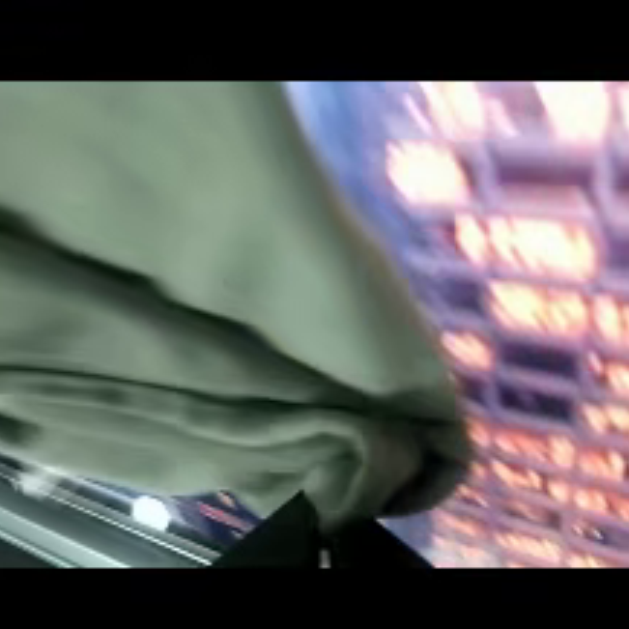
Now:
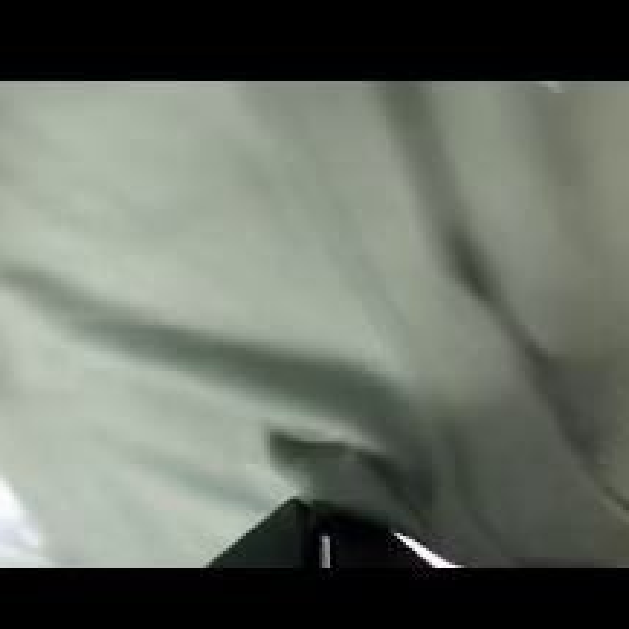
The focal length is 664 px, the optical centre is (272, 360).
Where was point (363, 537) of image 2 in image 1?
on the gripper
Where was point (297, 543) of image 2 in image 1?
on the gripper
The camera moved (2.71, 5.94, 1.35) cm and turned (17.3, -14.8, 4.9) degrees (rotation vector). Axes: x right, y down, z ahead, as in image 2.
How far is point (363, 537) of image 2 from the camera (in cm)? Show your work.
In image 1: it moves with the camera, so can't triangulate
Estimated depth: about 12.8 cm
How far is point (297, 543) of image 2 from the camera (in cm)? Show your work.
In image 1: it moves with the camera, so can't triangulate
Estimated depth: about 12.5 cm
